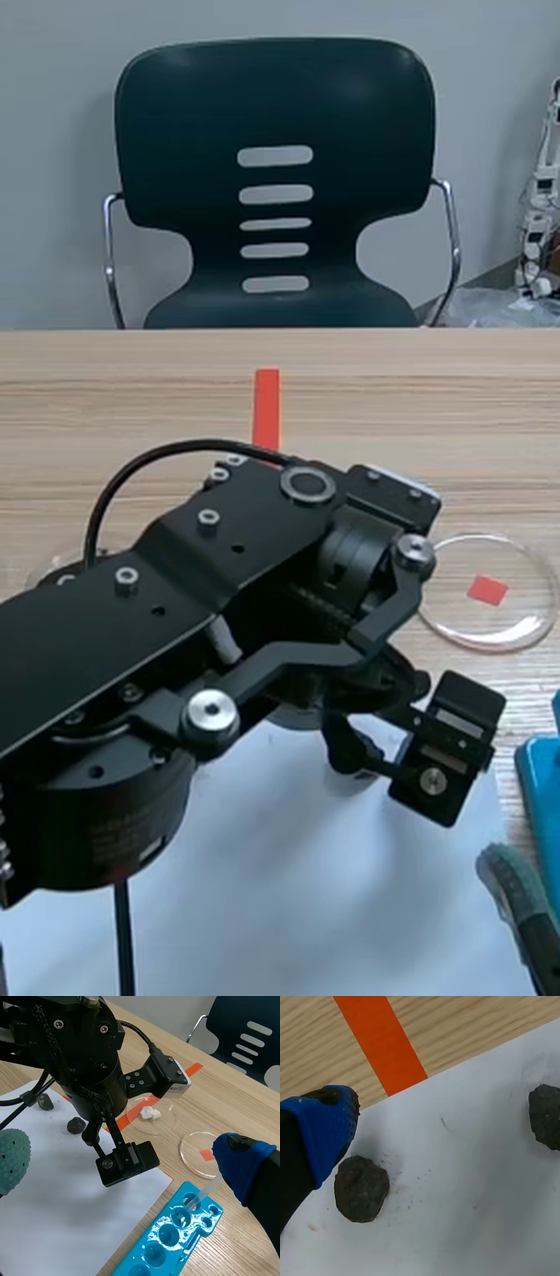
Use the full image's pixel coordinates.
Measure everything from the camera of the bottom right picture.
* **the rounder mineral at pixel (361,1187) width across:** 2.3 centimetres
* **the rounder mineral at pixel (361,1187) → the white paper at pixel (518,1225) length:** 7.3 centimetres
